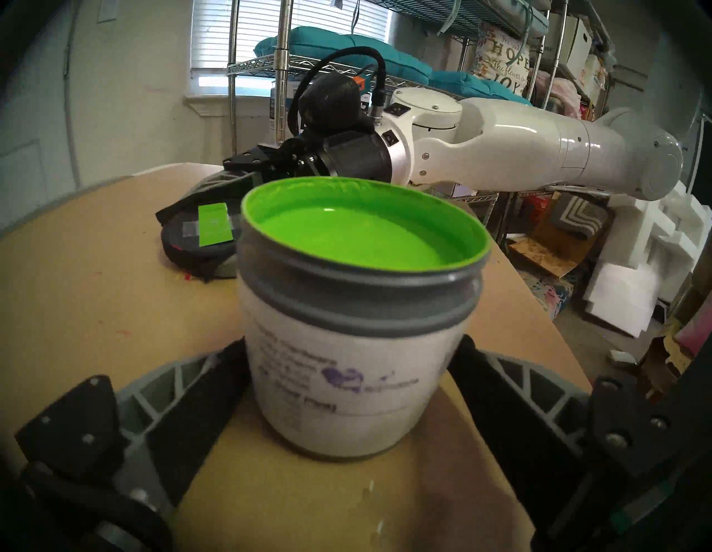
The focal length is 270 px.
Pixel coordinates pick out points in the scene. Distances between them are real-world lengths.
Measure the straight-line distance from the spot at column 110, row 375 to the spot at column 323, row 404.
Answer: 98 mm
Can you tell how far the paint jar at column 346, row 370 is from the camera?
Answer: 62 mm
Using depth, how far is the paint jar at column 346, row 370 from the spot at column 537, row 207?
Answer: 2872 mm
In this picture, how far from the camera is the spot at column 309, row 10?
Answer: 882 mm
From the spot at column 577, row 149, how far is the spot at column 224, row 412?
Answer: 374 mm
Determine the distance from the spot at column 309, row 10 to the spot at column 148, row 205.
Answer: 1156 mm
